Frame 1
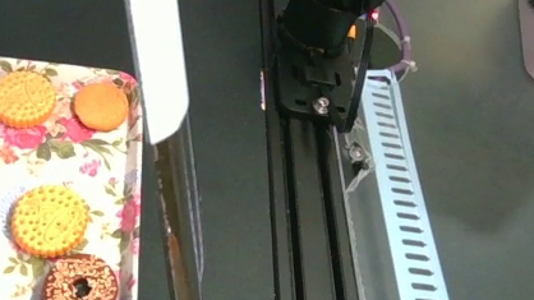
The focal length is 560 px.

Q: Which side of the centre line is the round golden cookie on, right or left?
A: Left
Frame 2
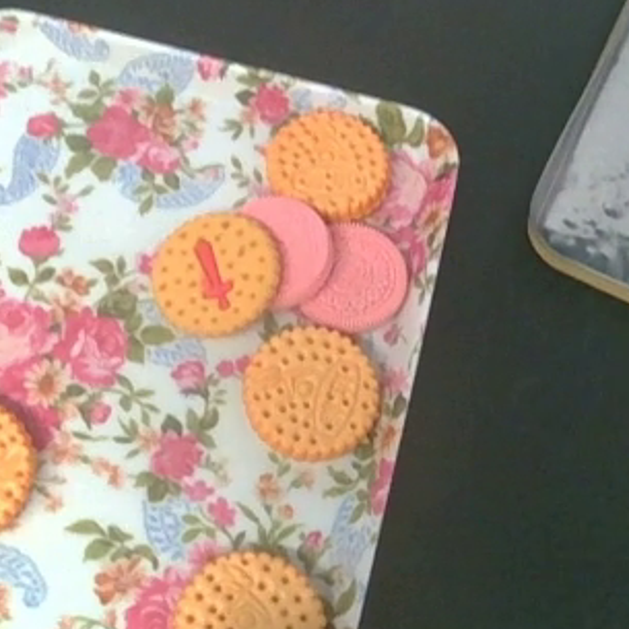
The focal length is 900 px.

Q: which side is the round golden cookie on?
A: Left
